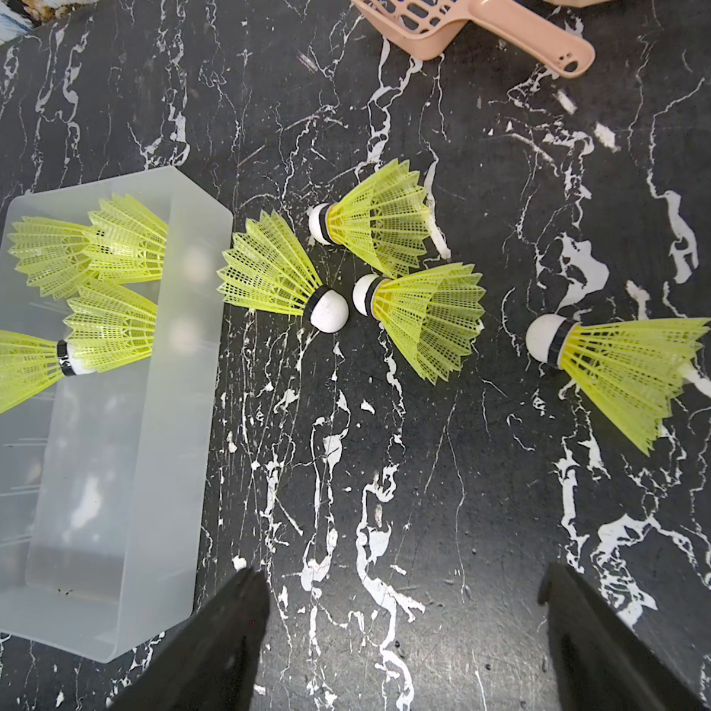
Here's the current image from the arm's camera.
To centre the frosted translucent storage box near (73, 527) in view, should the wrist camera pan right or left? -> left
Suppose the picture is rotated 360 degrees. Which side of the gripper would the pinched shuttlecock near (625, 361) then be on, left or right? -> right
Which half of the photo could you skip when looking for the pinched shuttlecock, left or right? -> left
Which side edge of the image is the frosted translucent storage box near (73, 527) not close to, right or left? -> right
